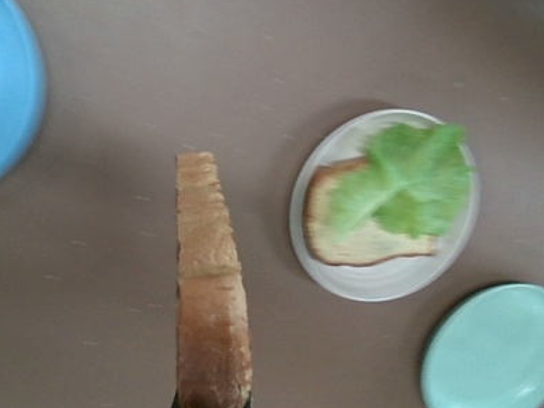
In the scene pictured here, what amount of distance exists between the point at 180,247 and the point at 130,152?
0.350m

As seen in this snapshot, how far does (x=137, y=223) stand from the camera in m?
0.496

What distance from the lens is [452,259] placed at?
61.0 cm

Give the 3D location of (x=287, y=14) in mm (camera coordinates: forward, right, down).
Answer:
(484, 13, -169)

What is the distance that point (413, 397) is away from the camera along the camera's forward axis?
0.651 meters

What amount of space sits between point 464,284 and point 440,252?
0.074 m

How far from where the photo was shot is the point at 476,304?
24.34 inches

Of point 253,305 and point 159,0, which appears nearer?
point 159,0

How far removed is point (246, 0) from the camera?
0.470 metres

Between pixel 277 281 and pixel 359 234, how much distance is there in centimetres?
9.7

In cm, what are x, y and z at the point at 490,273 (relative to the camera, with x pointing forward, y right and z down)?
(63.2, 25.2, 8.0)

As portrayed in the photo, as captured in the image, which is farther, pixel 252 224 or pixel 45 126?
pixel 252 224

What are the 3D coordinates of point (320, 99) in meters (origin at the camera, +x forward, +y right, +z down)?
(0.515, 0.046, -0.099)

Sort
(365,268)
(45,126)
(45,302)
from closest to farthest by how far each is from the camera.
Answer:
(45,126) < (45,302) < (365,268)

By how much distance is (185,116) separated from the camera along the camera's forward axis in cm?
48.2

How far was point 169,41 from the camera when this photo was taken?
46.0cm

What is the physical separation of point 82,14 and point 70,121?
0.089 m

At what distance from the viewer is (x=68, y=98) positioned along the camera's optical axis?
44.8 centimetres

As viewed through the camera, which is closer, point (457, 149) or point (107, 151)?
point (107, 151)

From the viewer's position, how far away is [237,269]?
13.8cm

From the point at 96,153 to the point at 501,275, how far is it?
471 millimetres

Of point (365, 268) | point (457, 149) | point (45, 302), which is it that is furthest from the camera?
point (365, 268)

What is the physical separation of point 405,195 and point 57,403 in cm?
39.7
